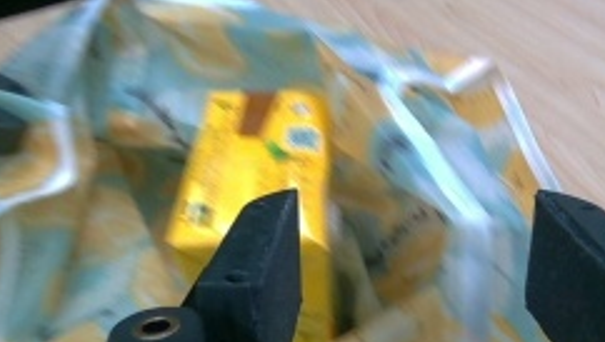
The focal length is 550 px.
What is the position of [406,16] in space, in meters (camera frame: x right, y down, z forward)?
(0.082, -0.121, 0.422)

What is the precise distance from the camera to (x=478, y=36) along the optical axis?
398 mm

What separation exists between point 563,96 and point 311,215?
10.62 inches

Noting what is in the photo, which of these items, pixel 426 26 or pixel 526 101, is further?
pixel 426 26

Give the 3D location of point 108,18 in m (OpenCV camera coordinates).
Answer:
(-0.075, -0.059, 0.226)

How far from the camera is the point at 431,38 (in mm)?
398

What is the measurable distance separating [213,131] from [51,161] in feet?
0.248

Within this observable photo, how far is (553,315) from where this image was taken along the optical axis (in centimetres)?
8.6

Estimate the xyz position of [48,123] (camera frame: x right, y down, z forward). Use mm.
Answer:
(-93, -17, 215)

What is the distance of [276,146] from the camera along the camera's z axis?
0.529 ft

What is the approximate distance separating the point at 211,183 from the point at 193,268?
0.077 feet

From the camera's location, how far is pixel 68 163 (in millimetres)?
208

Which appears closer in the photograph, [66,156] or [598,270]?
[598,270]

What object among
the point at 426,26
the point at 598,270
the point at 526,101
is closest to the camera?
the point at 598,270

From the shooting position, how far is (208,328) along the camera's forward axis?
2.84 inches

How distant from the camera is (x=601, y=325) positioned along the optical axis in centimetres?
7.2

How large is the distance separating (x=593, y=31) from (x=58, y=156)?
37.9cm

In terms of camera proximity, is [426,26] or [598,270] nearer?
[598,270]

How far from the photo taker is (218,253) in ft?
0.265

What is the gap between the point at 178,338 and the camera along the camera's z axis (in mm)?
66

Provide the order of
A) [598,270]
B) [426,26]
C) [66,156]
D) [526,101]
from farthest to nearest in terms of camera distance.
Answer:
[426,26] > [526,101] > [66,156] > [598,270]

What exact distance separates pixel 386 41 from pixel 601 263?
34.2 cm
